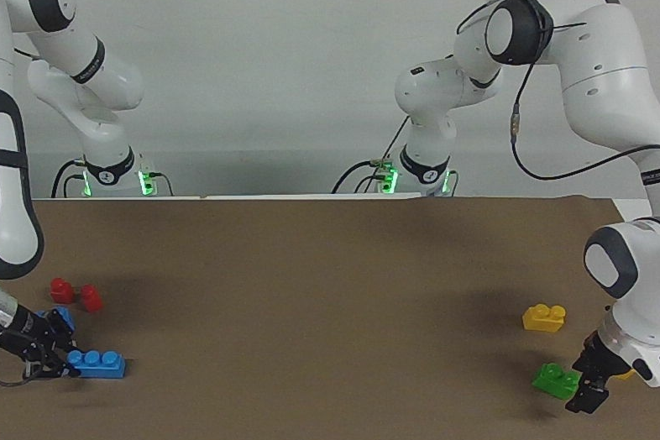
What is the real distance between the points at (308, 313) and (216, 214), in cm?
34.5
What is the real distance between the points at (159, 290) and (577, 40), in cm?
83.8
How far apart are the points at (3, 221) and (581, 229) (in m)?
1.201
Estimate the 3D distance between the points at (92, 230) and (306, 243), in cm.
49.0
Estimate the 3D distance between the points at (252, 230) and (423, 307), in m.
0.417
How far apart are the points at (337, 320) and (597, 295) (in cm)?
56.2
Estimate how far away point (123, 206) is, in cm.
122.0
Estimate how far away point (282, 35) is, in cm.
155.9
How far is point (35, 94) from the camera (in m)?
1.129
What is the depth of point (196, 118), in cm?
178.0
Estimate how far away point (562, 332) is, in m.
1.030
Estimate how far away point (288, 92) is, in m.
1.714
